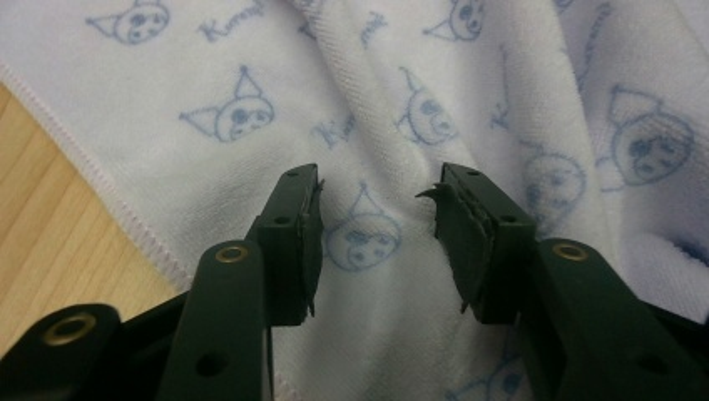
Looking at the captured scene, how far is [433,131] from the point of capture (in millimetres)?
116

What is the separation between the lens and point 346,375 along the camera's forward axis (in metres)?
0.09

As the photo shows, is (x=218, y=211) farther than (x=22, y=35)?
No

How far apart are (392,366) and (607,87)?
0.11 meters

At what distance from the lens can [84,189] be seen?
11.4 cm

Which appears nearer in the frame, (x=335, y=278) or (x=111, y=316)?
(x=111, y=316)

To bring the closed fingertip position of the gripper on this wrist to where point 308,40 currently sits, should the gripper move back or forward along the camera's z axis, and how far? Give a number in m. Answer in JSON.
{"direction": "forward", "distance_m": 0.022}

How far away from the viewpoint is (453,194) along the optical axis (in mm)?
94

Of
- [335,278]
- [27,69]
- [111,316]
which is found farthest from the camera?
[27,69]

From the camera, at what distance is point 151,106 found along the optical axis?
0.400 feet

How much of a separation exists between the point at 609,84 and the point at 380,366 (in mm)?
112

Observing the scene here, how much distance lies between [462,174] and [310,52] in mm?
74

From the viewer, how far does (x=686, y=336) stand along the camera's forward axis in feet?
0.20

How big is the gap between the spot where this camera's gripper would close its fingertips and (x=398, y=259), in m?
0.02

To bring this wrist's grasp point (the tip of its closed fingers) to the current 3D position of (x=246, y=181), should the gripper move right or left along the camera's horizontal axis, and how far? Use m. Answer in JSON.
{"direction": "left", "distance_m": 0.043}

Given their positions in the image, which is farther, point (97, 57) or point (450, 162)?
point (97, 57)

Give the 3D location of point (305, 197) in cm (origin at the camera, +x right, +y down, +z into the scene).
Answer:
(-1.2, -0.1, 8.8)

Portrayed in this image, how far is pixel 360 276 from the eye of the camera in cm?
10.0

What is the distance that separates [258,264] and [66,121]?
0.09m

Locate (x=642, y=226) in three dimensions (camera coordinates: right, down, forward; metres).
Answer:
(0.084, 0.007, 0.105)

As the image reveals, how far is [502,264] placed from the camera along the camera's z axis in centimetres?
7.6

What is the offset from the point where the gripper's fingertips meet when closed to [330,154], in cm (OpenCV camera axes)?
(-1.8, -1.7, 0.4)

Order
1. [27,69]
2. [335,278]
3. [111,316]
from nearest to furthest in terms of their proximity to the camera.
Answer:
[111,316]
[335,278]
[27,69]

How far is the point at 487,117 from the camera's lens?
118 millimetres

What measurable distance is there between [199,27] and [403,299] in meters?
0.12

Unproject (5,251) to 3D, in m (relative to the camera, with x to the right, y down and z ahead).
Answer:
(-0.106, 0.015, 0.109)

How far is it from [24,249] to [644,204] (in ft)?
0.61
